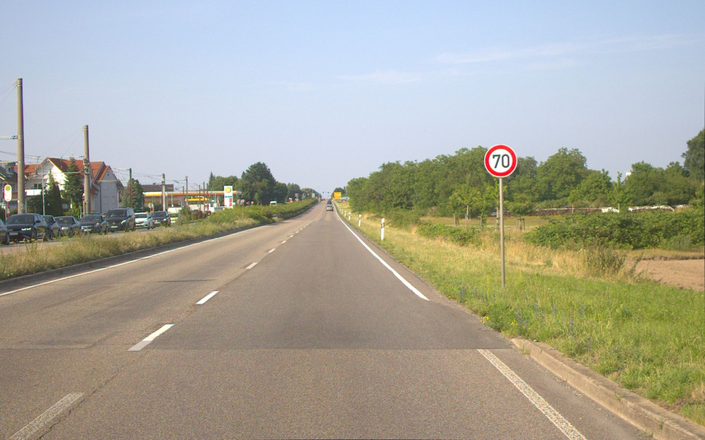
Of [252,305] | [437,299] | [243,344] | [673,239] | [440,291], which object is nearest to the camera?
[243,344]

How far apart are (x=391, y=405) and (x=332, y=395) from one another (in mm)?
674

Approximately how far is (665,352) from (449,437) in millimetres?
3598

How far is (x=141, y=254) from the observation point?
3816 cm

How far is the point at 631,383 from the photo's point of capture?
10.0 metres

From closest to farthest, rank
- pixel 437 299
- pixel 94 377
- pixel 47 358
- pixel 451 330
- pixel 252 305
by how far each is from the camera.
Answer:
pixel 94 377, pixel 47 358, pixel 451 330, pixel 252 305, pixel 437 299

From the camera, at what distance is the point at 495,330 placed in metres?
15.4

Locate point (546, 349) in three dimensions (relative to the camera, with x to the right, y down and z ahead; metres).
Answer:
(1.97, 1.34, 12.63)

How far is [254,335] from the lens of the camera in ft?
49.2

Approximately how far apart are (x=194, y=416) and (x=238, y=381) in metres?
1.80

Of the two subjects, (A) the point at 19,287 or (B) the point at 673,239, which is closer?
(A) the point at 19,287

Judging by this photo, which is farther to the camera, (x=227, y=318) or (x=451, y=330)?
(x=227, y=318)

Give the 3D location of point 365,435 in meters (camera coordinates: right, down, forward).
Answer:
(0.11, 1.49, 8.54)

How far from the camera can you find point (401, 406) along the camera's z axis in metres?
9.88

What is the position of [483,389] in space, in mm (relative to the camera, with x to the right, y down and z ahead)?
(1128, 1472, 10689)

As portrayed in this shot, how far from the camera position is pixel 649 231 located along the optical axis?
58469mm

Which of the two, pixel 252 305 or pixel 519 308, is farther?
pixel 252 305

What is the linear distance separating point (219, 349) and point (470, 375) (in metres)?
3.21

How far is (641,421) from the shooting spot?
8.71 metres

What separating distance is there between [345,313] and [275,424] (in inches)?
368

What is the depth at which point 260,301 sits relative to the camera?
20711 millimetres

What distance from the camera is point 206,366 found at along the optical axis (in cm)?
1199

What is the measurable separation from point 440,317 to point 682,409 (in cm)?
910
